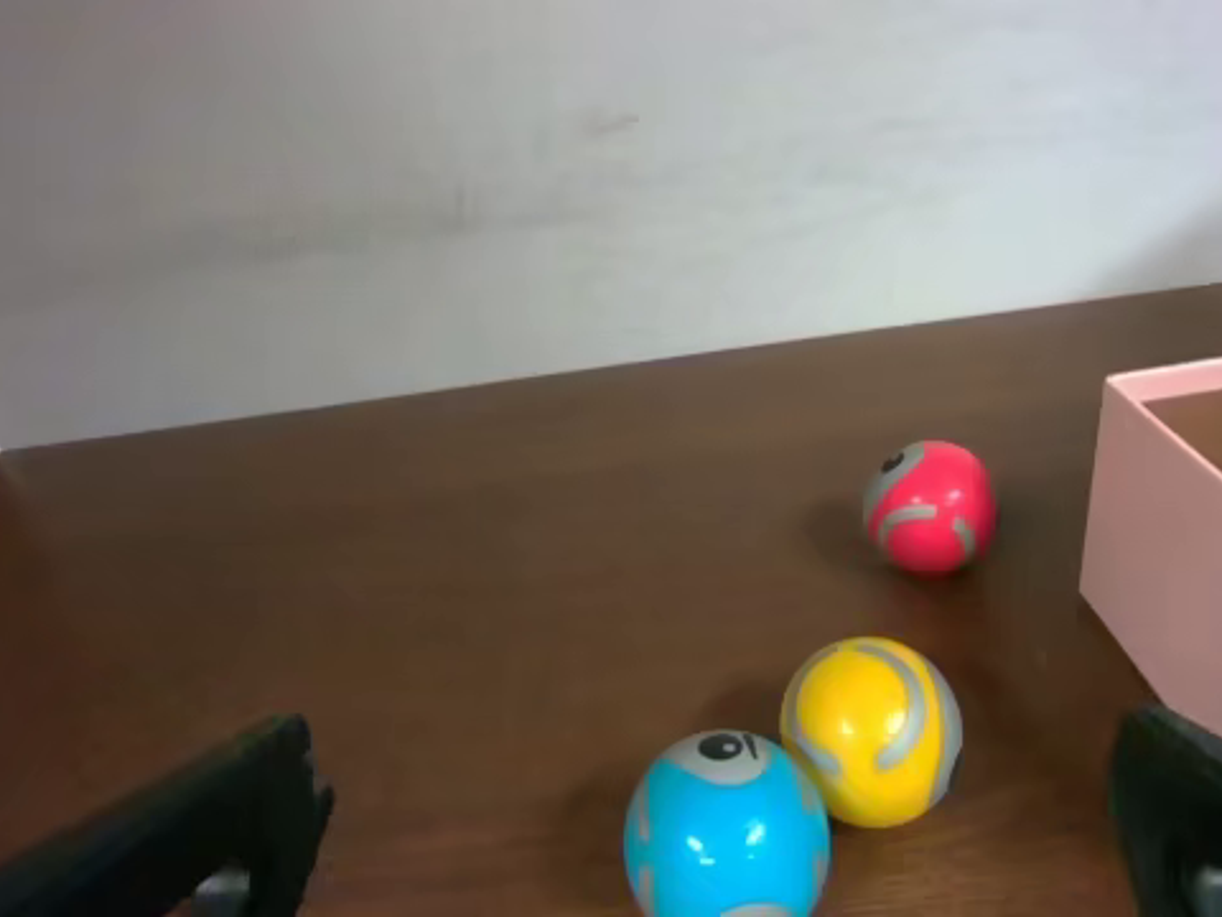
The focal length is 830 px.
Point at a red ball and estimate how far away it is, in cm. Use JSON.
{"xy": [927, 505], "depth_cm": 34.8}
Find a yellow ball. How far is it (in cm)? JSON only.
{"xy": [869, 704], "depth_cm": 25.0}
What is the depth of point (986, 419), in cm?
49.1
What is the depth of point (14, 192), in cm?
54.7
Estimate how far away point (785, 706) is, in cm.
26.7
